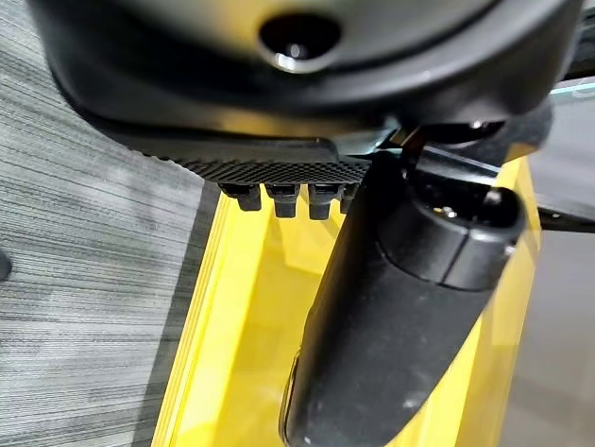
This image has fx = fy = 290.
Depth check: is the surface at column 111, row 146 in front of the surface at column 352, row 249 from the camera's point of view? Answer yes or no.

no

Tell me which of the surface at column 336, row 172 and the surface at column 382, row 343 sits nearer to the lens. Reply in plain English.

Of the surface at column 336, row 172 and the surface at column 382, row 343, nearest the camera position is the surface at column 382, row 343.

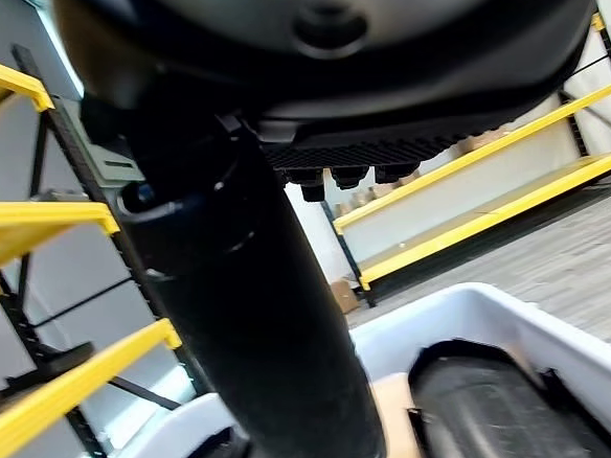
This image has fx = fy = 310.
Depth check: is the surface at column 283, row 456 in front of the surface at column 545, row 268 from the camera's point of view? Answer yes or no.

yes

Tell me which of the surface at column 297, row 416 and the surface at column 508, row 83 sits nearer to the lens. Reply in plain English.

Of the surface at column 297, row 416 and the surface at column 508, row 83, nearest the camera position is the surface at column 508, row 83.

